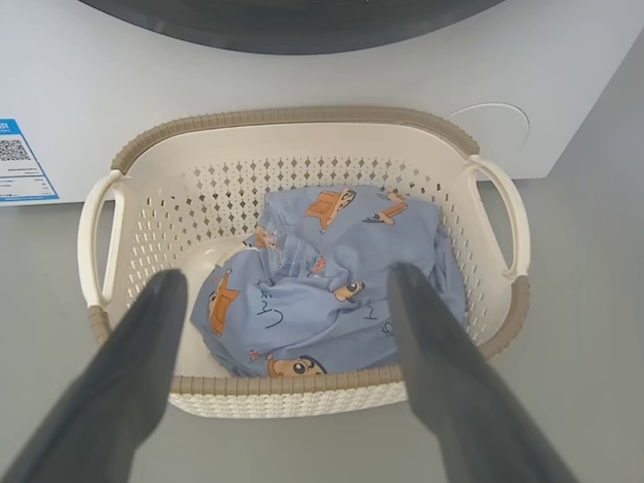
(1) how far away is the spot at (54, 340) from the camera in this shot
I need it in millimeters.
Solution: That's 417 mm.
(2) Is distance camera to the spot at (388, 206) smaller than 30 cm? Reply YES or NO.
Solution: NO.
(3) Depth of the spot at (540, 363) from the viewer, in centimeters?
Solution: About 44.0 cm.
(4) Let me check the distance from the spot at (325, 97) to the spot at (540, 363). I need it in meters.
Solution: About 0.279 m, straight-line.
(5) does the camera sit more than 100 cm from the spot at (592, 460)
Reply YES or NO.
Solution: NO.
